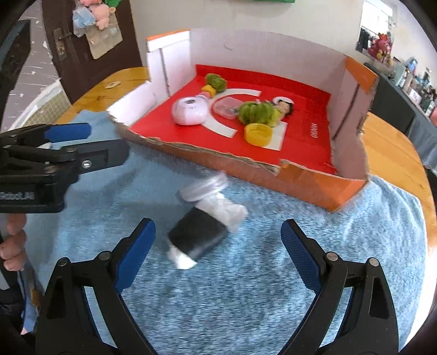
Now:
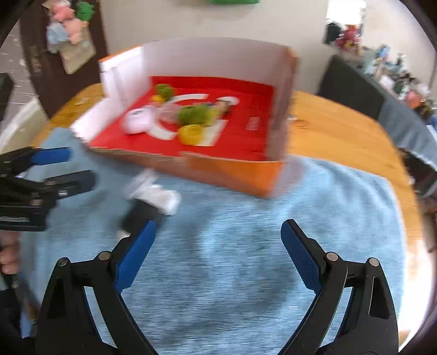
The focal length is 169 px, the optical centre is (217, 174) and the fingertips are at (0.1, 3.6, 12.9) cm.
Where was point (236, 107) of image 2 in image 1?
[295, 110]
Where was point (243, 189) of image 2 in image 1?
[315, 201]
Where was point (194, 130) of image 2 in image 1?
[263, 131]
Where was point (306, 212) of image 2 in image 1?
[365, 227]
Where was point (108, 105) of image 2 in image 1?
[151, 90]
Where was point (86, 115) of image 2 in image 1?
[124, 98]
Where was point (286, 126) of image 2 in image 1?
[361, 142]
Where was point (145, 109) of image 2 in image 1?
[198, 98]
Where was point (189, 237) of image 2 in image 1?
[265, 253]
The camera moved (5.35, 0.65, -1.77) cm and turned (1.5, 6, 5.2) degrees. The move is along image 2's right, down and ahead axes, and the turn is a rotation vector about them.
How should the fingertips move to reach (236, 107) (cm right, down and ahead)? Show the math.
In image 1: (295, 110)
Lens distortion: too large to triangulate
Estimated depth ≈ 25.1 cm
Right of the camera ≈ 3.1 cm
Down from the camera ≈ -10.6 cm
From the fingertips = (right, down, depth) − fingertips = (3.1, -10.6, 25.1) − (0.1, 3.6, 12.9) = (3.0, -14.2, 12.2) cm
If I closed now, would that point be between the fingertips? no
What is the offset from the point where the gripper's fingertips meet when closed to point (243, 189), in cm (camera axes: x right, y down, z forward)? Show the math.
In image 1: (315, 201)
Lens distortion: too large to triangulate
Estimated depth ≈ 15.4 cm
Right of the camera = (x − centre x) × depth ÷ focal length = (243 − 217) × 15.4 ÷ 169 = 2.4 cm
Down from the camera = (y − centre y) × depth ÷ focal length = (189 − 174) × 15.4 ÷ 169 = 1.4 cm
From the fingertips = (right, down, depth) − fingertips = (2.4, 1.4, 15.4) − (0.1, 3.6, 12.9) = (2.3, -2.2, 2.5) cm
If I closed now, would that point be between the fingertips? no
